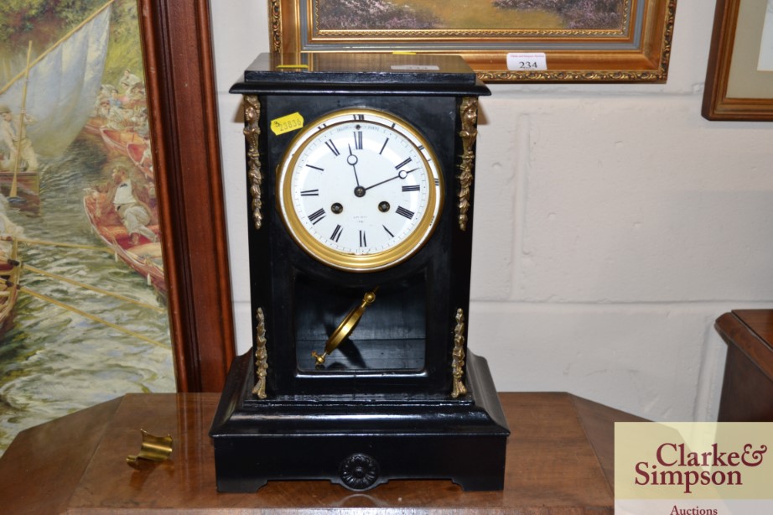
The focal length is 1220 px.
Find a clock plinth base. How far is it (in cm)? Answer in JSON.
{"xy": [358, 437], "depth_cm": 109.1}
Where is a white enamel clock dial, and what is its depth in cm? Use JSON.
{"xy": [359, 189], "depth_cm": 103.4}
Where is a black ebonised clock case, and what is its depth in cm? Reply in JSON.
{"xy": [388, 339], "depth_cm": 117.0}
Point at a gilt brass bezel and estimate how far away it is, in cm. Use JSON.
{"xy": [352, 257], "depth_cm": 105.4}
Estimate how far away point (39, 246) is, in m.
1.271
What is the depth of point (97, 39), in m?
1.205
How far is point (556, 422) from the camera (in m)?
1.229
